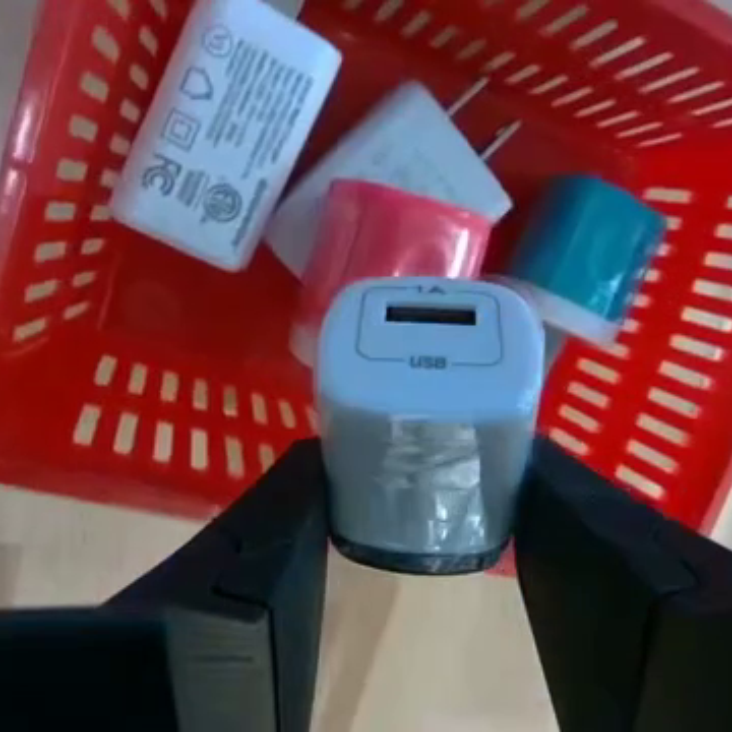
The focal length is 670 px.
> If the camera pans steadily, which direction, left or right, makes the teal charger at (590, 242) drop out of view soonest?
left
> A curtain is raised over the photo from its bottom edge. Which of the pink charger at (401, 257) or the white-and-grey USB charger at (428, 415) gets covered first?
the white-and-grey USB charger
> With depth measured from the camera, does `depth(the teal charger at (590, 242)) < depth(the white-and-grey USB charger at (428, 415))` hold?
no
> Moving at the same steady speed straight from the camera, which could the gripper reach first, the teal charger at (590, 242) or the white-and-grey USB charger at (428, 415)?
the white-and-grey USB charger
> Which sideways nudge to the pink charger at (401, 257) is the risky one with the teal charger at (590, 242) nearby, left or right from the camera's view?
right
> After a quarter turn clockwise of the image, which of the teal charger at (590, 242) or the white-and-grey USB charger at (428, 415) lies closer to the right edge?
the teal charger
